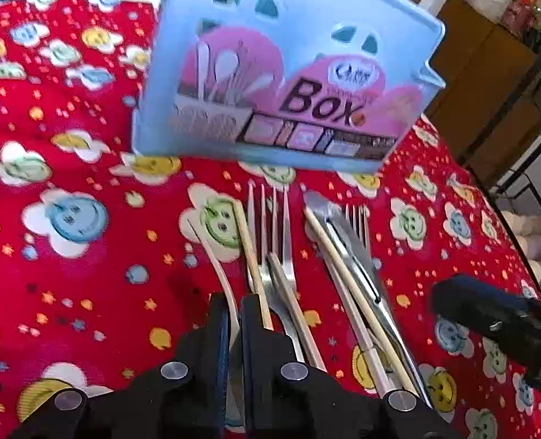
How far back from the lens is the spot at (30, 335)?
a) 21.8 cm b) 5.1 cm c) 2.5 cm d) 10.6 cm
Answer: d) 10.6 cm
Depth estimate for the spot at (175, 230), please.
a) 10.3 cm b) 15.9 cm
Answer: b) 15.9 cm
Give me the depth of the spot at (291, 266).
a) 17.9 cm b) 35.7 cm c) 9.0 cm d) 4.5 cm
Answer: a) 17.9 cm
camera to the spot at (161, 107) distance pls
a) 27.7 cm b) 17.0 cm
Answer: b) 17.0 cm
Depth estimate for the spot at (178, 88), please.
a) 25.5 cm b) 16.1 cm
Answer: b) 16.1 cm
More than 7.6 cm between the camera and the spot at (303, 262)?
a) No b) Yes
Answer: b) Yes
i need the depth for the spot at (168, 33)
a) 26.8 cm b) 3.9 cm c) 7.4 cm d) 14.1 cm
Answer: d) 14.1 cm
